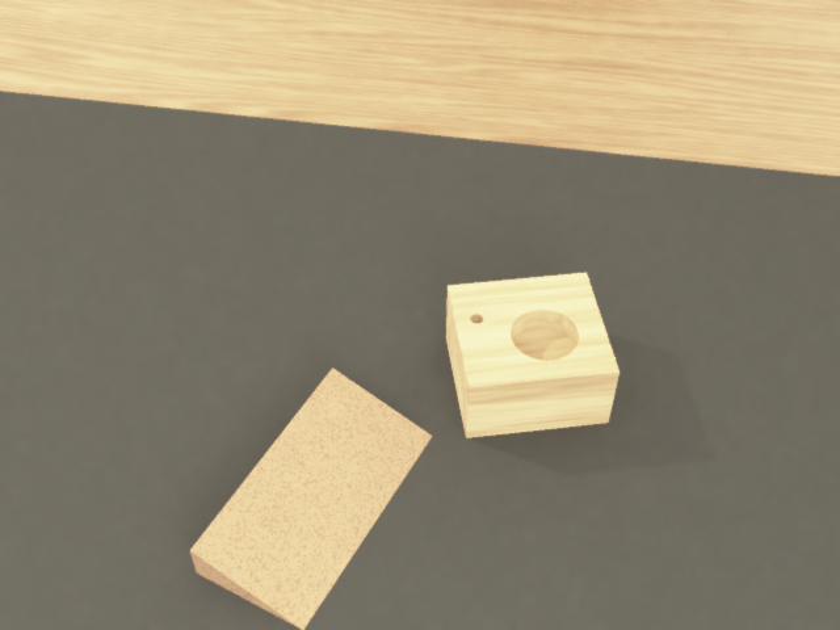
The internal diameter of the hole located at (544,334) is 3.0 cm.
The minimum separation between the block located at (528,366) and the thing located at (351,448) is 1.5 cm.
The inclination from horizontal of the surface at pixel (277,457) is 19°.
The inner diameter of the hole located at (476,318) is 0.6 cm.
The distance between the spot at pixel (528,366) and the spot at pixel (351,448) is 8.3 cm.
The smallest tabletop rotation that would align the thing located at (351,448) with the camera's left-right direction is 61°.
